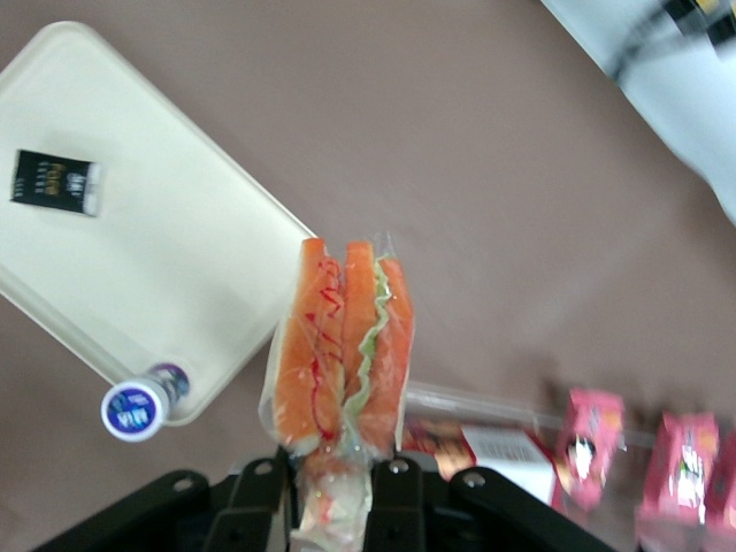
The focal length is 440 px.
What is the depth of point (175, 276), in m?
0.48
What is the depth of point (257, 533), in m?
0.08
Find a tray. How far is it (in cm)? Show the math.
Location: (179, 270)
Opposite edges: (32, 317), (202, 132)
Span in pixels = √((202 − 32)² + (317 − 132)²) = 251 px
Physical span ≈ 27.3 cm
Depth = focal length × physical span / span in pixels = 440 × 27.3 / 251 = 47.9 cm
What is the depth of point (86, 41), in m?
0.47
